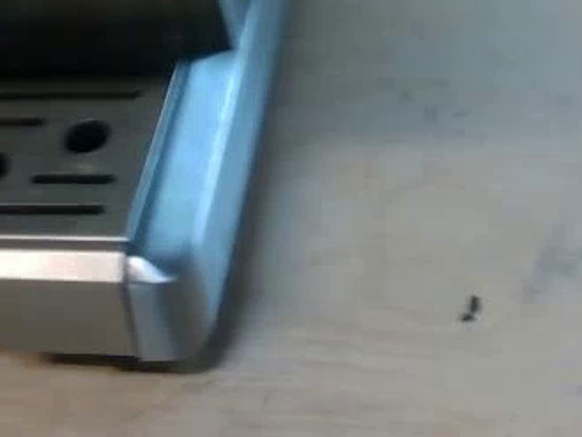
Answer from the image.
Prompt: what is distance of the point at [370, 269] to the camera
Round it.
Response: Approximately 44 cm.

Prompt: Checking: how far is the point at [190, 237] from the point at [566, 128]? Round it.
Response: approx 18 cm

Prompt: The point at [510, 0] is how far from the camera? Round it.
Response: About 55 cm from the camera.

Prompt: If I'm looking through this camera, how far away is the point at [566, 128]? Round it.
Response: Around 48 cm.

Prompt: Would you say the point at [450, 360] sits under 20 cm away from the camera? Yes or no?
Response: no

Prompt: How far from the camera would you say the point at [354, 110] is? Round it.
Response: Somewhere near 51 cm.

